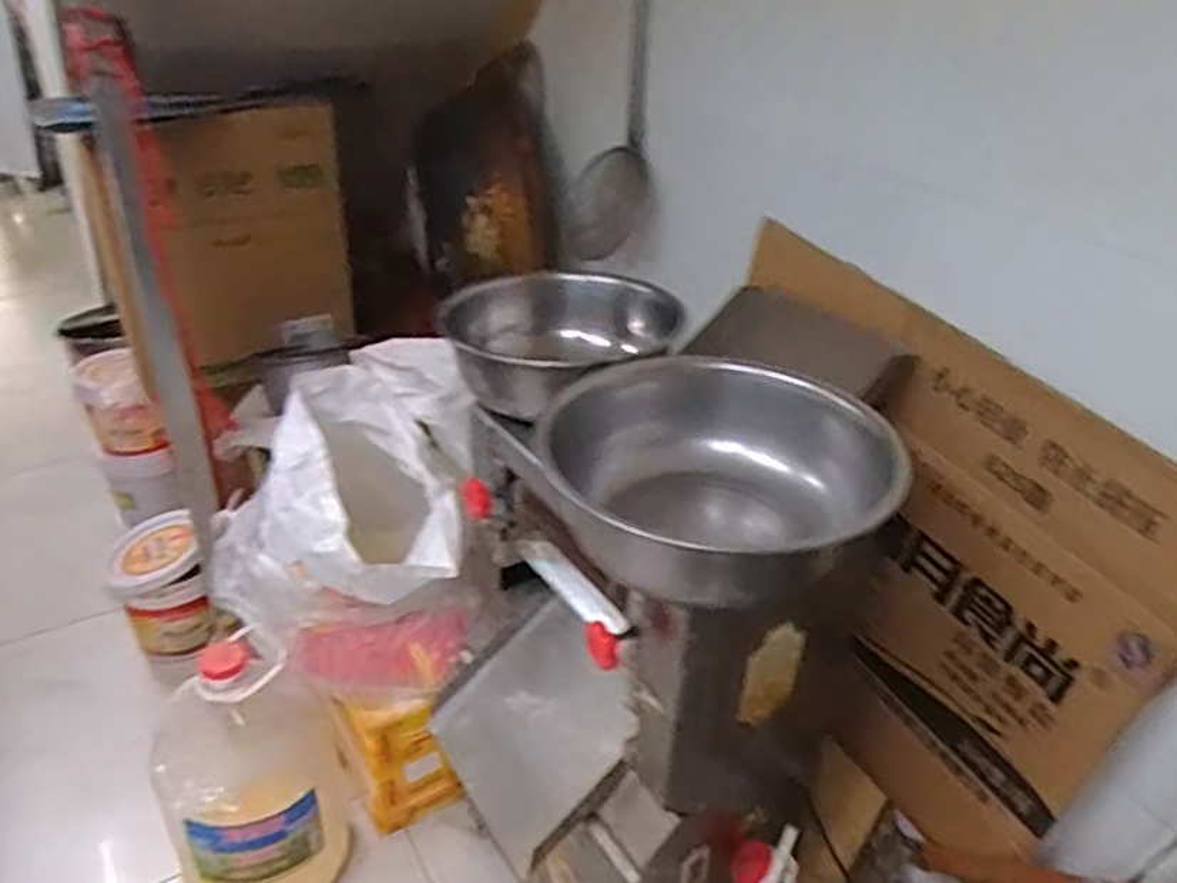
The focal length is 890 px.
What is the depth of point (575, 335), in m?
1.204
